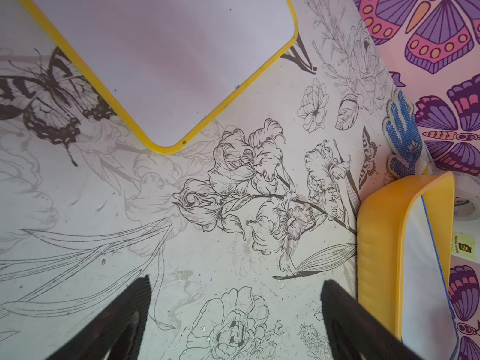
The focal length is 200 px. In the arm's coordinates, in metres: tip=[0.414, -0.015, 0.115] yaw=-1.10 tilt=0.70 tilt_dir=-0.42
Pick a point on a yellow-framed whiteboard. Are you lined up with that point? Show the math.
Yellow-framed whiteboard: pixel (170, 62)
Going straight down, the gripper lands at: (174, 231)
Error right in the image ~ -0.003 m
Error up in the image ~ 0.134 m
Image right, in the arm's axes = (cos(yaw), sin(yaw)) = (cos(-1.10), sin(-1.10)) = (0.454, -0.891)
Image up, in the arm's axes = (-sin(yaw), cos(yaw)) = (0.891, 0.454)
Move = error right * image right + error up * image up = -0.003 * (0.454, -0.891) + 0.134 * (0.891, 0.454) = (0.118, 0.064) m
Goal = tip + move = (0.414, -0.015) + (0.118, 0.064) = (0.532, 0.049) m
Length of the move = sqrt(0.118**2 + 0.064**2) = 0.134 m
Lined up (within 0.02 m)? 0.134 >= 0.02, so no
